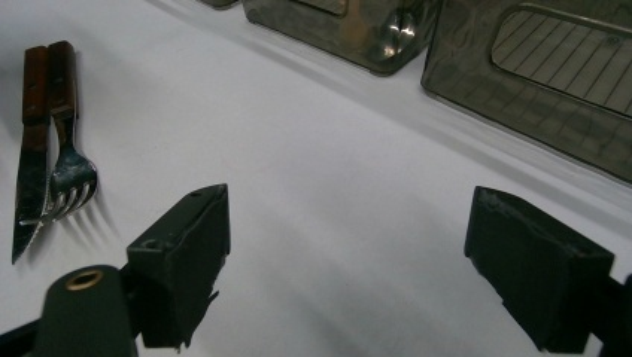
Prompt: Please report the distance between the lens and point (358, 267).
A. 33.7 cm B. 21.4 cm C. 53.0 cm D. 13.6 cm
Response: D. 13.6 cm

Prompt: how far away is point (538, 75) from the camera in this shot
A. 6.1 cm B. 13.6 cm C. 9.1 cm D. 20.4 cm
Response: D. 20.4 cm

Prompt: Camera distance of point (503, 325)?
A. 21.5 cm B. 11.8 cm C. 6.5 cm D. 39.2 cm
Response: B. 11.8 cm

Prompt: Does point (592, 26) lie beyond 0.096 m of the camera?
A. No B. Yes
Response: B. Yes

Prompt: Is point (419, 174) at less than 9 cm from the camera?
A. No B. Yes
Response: A. No

